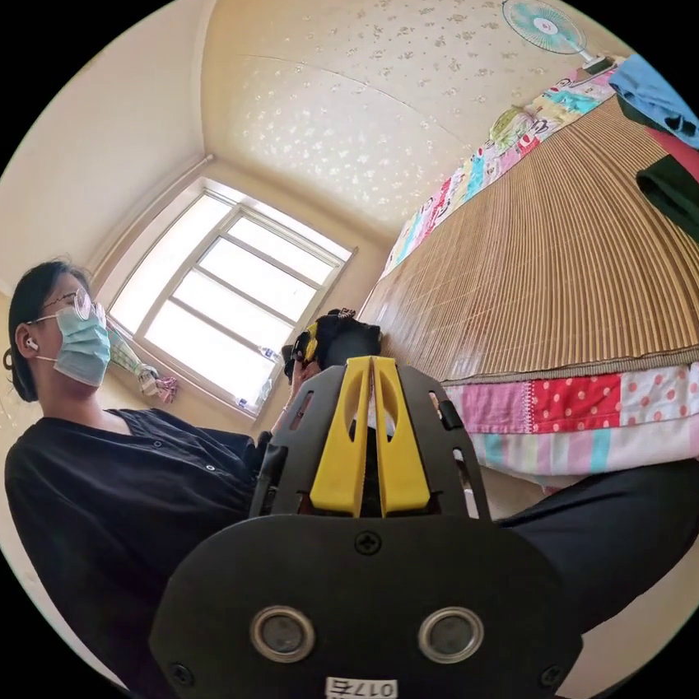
Q: Distance from pixel (381, 215) to pixel (464, 338)?
[a] 168 cm
[b] 265 cm
A: b
Q: If I'm looking through this camera, how far away is pixel (348, 198)?
[a] 258 cm
[b] 612 cm
[c] 397 cm
A: a
Q: I'm wondering how far pixel (477, 289) is from pixel (402, 170).
[a] 147 cm
[b] 461 cm
[c] 315 cm
[d] 215 cm
A: d
